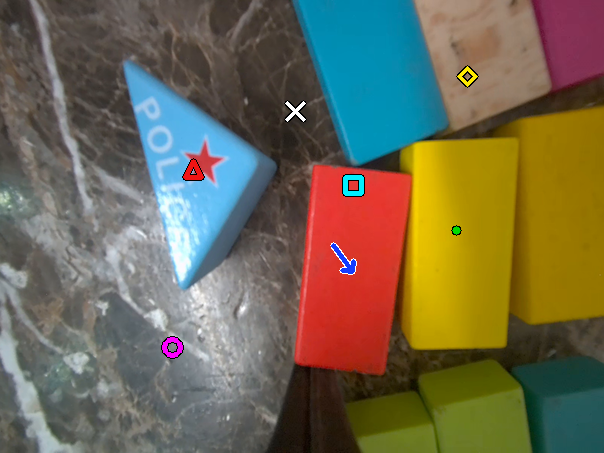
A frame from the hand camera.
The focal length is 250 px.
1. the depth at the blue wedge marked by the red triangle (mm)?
64
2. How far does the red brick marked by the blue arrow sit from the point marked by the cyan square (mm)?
24
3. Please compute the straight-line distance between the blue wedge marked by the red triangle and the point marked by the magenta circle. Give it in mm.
73
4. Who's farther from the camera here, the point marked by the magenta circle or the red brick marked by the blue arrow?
point marked by the magenta circle
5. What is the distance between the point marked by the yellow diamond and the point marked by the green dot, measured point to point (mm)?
41
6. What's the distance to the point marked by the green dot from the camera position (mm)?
74
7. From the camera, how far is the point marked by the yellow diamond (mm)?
69
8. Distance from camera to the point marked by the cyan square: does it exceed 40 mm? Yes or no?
yes
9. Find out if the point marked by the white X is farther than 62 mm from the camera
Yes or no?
yes
